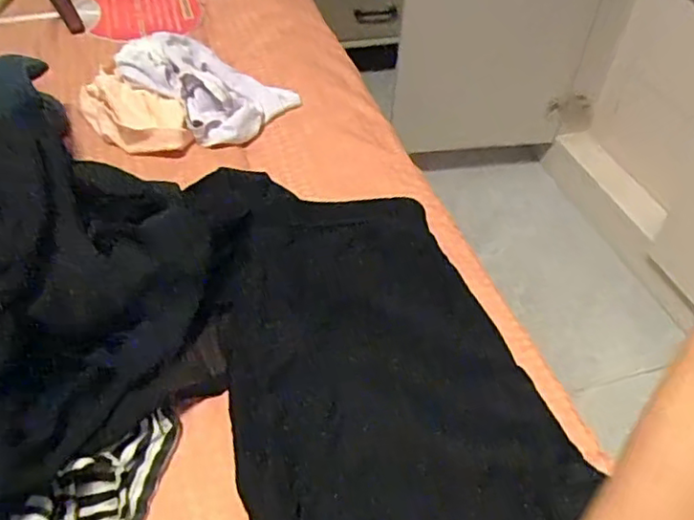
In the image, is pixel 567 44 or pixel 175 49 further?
pixel 567 44

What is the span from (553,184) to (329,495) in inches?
52.59

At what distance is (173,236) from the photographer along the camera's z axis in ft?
1.960

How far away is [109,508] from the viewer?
1.576 feet

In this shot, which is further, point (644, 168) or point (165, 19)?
point (644, 168)

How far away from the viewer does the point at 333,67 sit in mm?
978

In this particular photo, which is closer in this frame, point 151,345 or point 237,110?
point 151,345

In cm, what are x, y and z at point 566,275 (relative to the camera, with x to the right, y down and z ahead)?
(47.6, 3.4, 140.2)

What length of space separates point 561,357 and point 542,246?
27.6 centimetres

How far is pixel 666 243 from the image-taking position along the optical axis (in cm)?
139.1

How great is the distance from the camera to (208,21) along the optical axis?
1.100m

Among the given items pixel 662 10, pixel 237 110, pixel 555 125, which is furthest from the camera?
pixel 555 125

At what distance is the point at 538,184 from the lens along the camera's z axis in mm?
1657

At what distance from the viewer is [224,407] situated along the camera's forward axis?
1.752ft

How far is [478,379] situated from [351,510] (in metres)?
0.154

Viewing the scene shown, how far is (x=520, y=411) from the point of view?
0.526m

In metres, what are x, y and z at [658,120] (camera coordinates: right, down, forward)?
(0.686, -0.307, 1.424)

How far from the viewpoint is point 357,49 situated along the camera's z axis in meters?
1.942

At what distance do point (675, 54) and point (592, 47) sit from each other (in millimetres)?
176

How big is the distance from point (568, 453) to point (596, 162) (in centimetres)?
110.7

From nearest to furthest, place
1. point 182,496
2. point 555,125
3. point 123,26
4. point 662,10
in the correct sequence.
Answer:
point 182,496
point 123,26
point 662,10
point 555,125

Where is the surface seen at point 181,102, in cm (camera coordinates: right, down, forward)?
(-21.3, -20.2, 83.1)

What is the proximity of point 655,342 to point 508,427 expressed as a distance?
993 millimetres
